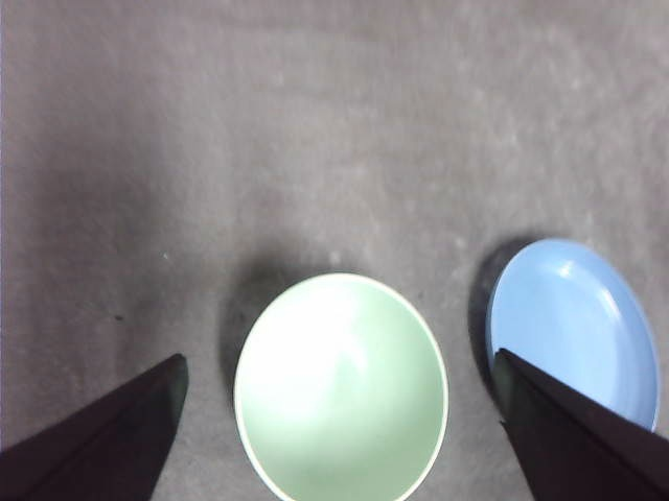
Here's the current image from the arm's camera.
Prompt: Is it more than 20 centimetres from the camera to the point at (396, 401)?
Response: Yes

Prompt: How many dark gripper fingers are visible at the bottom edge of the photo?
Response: Two

Prompt: is the green bowl at (341, 387) further away than 60 centimetres from cam
Response: No

Prompt: how far away is the green bowl at (341, 387) from the point at (32, 290)
[centimeters] Round it.
Response: 20 centimetres

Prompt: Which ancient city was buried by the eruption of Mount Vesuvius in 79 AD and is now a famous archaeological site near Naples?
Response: The ancient city of Pompeii was buried by that eruption.

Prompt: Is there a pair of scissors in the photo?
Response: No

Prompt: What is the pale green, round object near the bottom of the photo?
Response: A bowl

